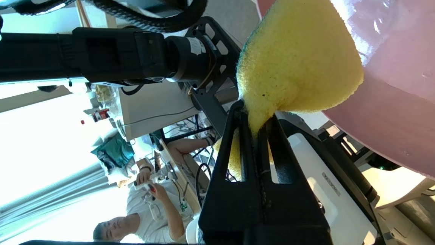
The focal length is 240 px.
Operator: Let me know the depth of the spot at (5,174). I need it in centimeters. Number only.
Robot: 351.2
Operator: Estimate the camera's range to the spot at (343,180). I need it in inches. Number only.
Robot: 15.2
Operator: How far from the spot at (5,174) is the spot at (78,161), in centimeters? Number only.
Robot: 90.2
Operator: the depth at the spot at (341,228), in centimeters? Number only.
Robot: 32.6
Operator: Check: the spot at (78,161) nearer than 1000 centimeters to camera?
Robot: yes
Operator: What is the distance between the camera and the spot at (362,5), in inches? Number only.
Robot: 9.4
